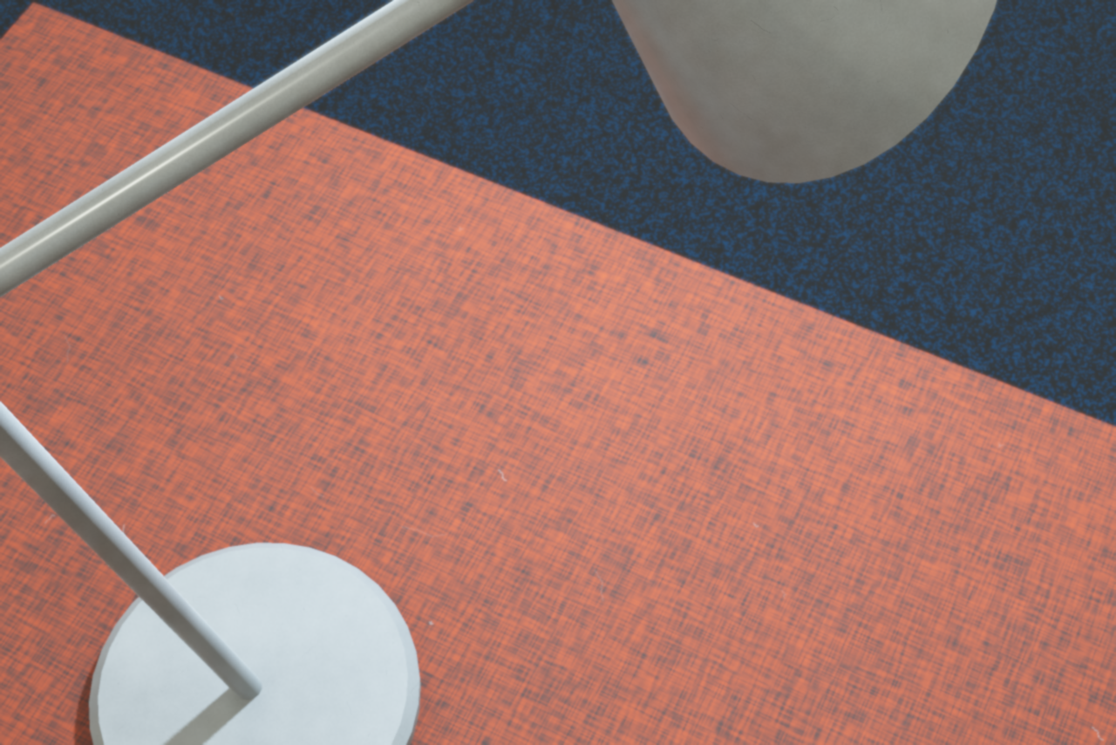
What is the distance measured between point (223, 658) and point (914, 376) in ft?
1.225

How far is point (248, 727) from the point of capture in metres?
0.809

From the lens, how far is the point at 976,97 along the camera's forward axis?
78.77 inches

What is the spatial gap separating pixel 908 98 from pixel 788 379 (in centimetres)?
39.4

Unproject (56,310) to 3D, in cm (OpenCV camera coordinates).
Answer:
(-25.8, -3.2, 95.0)

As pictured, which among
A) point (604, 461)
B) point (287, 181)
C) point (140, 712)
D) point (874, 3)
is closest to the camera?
point (874, 3)

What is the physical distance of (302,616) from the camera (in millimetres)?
838

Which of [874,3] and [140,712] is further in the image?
[140,712]

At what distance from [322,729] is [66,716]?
0.120m

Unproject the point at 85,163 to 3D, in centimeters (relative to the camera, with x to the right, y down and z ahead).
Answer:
(-25.6, -11.3, 100.1)

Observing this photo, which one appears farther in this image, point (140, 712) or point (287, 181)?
point (287, 181)

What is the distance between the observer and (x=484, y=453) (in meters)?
0.904

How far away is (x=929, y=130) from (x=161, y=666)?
134.4 cm

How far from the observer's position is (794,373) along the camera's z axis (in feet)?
3.049

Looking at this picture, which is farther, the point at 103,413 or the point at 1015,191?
the point at 1015,191

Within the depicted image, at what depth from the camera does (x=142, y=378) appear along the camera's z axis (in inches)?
36.52

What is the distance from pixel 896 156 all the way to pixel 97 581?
4.182 ft

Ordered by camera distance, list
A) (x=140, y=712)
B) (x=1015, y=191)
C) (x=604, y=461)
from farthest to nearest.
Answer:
1. (x=1015, y=191)
2. (x=604, y=461)
3. (x=140, y=712)

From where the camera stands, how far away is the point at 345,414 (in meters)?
0.916

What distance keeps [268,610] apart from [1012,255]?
1.227 meters

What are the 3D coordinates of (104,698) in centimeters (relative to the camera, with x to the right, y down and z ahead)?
(-20.1, 14.4, 81.6)

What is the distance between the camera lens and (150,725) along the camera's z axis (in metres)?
0.809

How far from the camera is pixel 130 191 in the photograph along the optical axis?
1.721 ft
